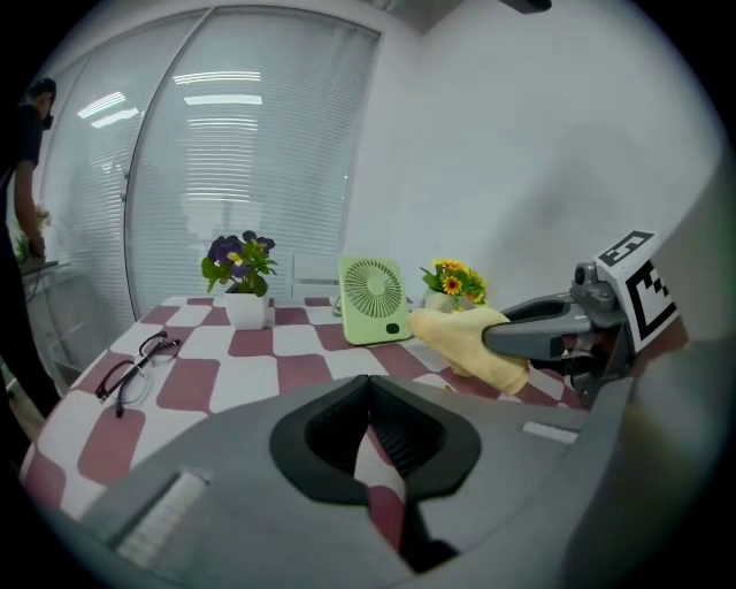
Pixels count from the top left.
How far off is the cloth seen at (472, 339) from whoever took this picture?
It's 0.162 meters away.
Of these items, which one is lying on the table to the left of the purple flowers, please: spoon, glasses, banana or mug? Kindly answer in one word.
Glasses
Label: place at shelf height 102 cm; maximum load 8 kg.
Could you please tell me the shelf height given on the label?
The shelf height given on the label is 102 cm.
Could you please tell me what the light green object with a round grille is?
A small fan
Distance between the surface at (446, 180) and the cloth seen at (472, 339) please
Best guess: 0.658 meters.
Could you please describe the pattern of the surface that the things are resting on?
A red and white checkered pattern
